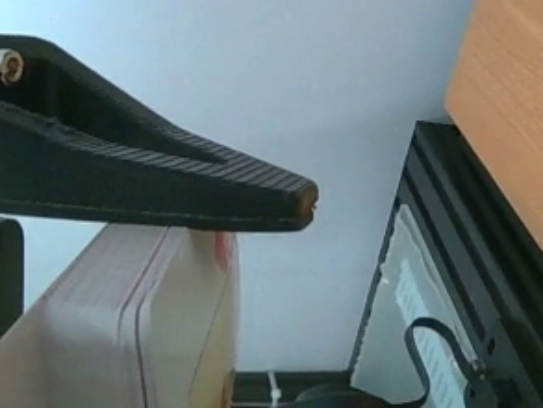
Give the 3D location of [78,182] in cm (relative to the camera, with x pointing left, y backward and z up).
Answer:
(2.7, -10.6, 0.3)

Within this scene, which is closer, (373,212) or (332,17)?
(332,17)

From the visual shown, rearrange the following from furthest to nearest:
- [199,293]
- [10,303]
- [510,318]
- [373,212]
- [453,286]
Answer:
[373,212] > [453,286] > [510,318] > [10,303] > [199,293]

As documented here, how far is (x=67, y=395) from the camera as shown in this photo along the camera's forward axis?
0.248 feet

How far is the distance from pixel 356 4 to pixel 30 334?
456 millimetres

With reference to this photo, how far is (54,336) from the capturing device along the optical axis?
0.07 meters

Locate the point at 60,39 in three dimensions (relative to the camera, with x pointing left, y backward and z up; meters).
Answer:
(0.138, -0.491, 0.108)

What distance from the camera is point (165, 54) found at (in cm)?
50.4

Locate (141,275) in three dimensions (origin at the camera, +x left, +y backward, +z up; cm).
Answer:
(1.5, -8.6, -0.8)

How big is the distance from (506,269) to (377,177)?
0.19m

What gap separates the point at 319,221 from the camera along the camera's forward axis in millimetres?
601

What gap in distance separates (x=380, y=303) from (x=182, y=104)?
237 millimetres

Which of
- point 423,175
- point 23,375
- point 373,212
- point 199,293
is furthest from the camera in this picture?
point 373,212

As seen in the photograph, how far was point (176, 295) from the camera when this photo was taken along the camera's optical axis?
0.09 m

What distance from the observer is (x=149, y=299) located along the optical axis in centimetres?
7.7

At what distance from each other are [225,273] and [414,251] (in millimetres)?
440

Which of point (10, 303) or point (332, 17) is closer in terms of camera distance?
point (10, 303)

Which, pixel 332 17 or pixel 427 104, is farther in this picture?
pixel 427 104

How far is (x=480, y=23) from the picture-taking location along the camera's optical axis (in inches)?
17.61

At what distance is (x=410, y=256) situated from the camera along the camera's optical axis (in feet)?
1.82

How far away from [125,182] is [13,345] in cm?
3.8

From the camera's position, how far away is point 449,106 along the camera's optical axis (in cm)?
48.4

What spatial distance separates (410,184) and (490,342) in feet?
0.64
